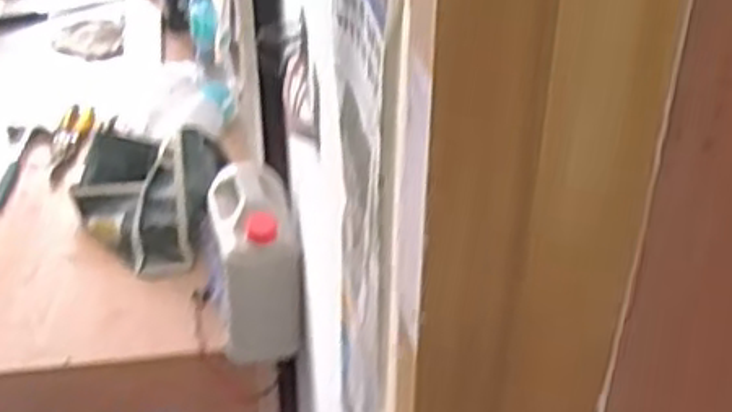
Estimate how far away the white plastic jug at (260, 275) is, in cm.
138.1
